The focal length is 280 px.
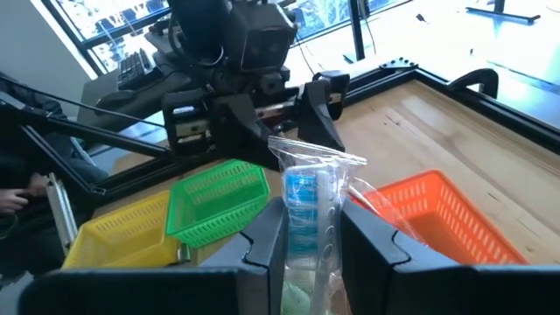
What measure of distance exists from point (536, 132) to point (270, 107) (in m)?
0.37

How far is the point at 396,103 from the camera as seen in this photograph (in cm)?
54.6

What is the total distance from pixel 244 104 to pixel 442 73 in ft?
1.57

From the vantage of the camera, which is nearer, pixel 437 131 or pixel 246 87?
pixel 246 87

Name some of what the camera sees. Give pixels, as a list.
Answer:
- clear-bagged blue toothbrush [304,203]

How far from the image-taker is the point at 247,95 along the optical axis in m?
0.23

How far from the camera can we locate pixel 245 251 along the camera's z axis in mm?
63

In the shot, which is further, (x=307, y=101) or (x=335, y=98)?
(x=335, y=98)

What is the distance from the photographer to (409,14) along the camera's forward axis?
10.479ft

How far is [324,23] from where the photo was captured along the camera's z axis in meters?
3.28

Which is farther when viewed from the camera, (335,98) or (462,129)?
(462,129)

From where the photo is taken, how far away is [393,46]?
2.75m

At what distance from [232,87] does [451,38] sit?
292.7cm

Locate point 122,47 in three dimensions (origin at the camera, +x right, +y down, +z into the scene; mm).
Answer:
(-1741, -1171, 2999)

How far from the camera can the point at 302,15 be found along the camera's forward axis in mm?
3202

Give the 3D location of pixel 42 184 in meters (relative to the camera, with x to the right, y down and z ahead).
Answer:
(-0.947, 0.106, 1.088)

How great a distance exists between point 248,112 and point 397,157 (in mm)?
295

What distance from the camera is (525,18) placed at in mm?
2386
